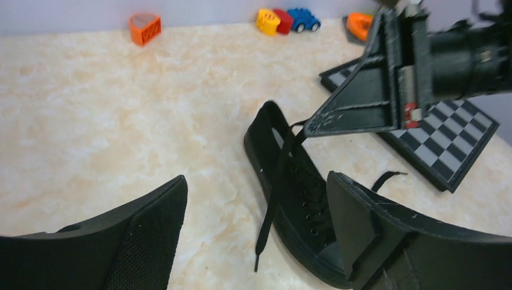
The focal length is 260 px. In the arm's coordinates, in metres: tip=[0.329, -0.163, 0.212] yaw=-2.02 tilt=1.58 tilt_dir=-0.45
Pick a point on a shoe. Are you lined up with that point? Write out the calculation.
Shoe: at (303, 222)
Spot straight below the gripper: (220, 270)
Offset right in the picture ~ 0.090 m
Offset up in the picture ~ 0.051 m
Picture right, in the arm's axes = (cos(yaw), sin(yaw)) = (cos(-2.02), sin(-2.02)) = (-0.434, -0.901)
Picture up, in the arm's axes = (-sin(yaw), cos(yaw)) = (0.901, -0.434)
Move = offset right * picture right + offset up * picture up = 0.090 * (-0.434, -0.901) + 0.051 * (0.901, -0.434) = (0.007, -0.103) m
New position = tip + move = (0.329, -0.163) + (0.007, -0.103) = (0.336, -0.266) m
Length of the move = sqrt(0.007**2 + (-0.103)**2) = 0.103 m
Lined up (within 0.02 m)? 0.103 >= 0.02, so no
